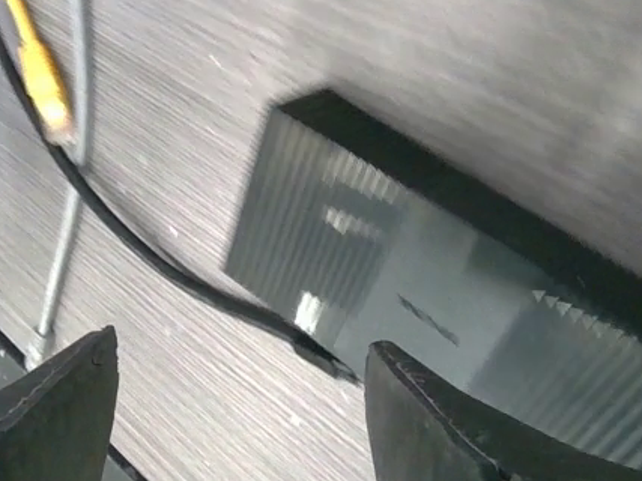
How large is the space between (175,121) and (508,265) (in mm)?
146

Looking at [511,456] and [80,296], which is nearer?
[511,456]

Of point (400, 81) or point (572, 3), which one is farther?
point (400, 81)

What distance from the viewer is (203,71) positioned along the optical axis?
23.5 cm

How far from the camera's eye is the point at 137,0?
243 mm

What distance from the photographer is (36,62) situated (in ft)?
0.92

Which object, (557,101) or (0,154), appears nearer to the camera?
(557,101)

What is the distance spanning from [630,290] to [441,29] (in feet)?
0.27

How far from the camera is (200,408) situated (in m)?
0.31

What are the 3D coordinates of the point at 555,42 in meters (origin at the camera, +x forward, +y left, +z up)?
(0.167, -0.056, 0.048)

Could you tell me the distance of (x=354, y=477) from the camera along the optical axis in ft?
0.85

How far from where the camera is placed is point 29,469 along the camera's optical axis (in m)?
0.09

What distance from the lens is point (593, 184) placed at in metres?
0.17

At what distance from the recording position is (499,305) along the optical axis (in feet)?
0.55

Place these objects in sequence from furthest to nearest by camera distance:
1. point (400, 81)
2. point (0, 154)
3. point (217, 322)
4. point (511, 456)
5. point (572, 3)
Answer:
1. point (0, 154)
2. point (217, 322)
3. point (400, 81)
4. point (572, 3)
5. point (511, 456)

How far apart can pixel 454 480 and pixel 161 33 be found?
207 mm

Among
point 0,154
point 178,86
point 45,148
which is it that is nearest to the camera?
point 178,86

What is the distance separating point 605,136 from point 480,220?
0.04 meters

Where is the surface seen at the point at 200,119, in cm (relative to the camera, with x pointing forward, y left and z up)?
(24.5, 4.6, 4.6)

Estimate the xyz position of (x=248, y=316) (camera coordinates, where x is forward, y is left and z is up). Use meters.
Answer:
(0.261, 0.030, -0.031)

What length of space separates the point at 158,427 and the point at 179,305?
88mm

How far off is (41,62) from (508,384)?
233mm

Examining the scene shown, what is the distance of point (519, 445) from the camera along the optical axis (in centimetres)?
8.5
